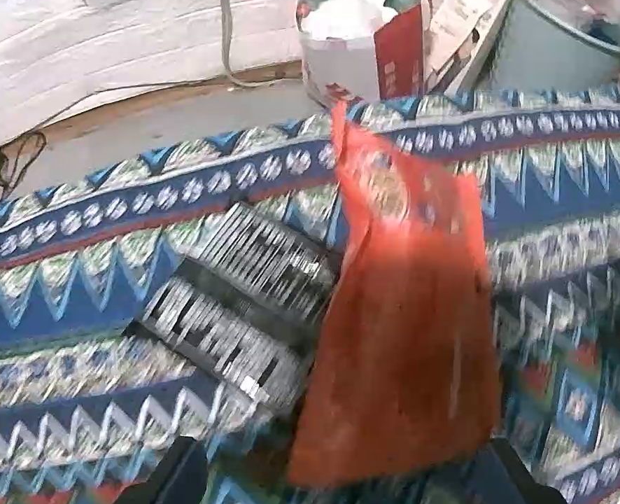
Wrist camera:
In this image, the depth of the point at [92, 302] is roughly 20 centimetres.
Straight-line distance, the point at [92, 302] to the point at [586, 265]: 27 centimetres.
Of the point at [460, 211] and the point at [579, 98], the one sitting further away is the point at [579, 98].
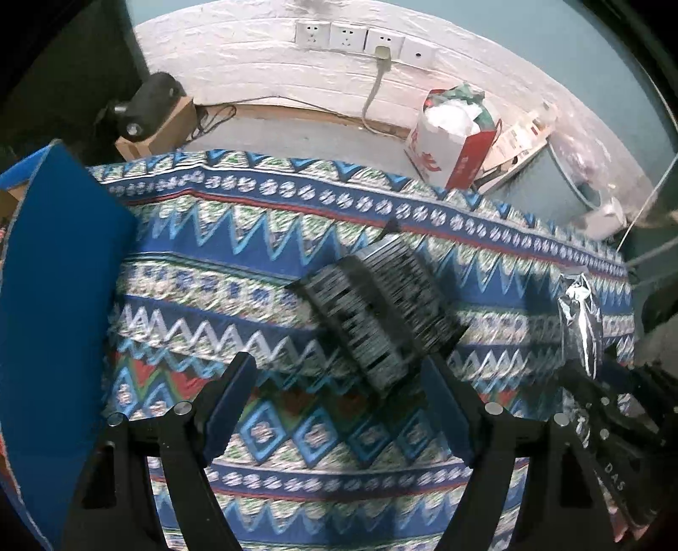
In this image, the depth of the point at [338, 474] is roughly 15 centimetres.
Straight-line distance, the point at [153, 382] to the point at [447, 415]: 17 centimetres.
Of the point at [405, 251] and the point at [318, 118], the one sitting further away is the point at [318, 118].
